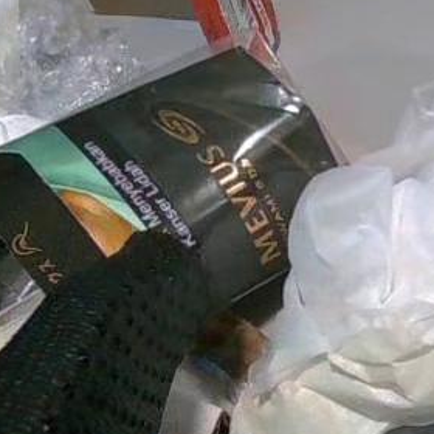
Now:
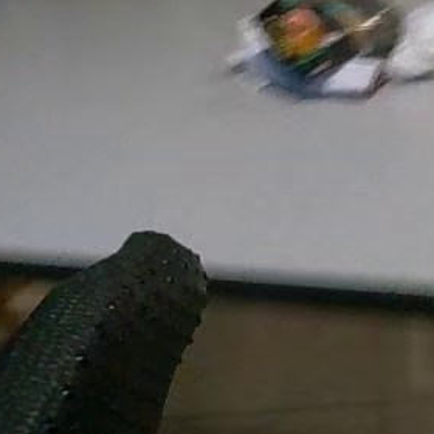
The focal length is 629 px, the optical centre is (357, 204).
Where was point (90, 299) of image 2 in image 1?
on the gripper
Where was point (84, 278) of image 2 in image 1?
on the gripper
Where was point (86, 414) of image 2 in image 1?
on the gripper
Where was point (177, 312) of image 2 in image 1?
on the gripper
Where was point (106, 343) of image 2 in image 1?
on the gripper
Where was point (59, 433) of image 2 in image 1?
on the gripper
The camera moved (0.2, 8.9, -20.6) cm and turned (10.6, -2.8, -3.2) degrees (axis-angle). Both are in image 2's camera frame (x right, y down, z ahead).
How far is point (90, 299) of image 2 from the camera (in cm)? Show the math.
Same point in image 1: it moves with the camera, so can't triangulate
Depth ≈ 7.3 cm
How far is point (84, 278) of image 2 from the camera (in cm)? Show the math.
Same point in image 1: it moves with the camera, so can't triangulate
Depth ≈ 7.9 cm
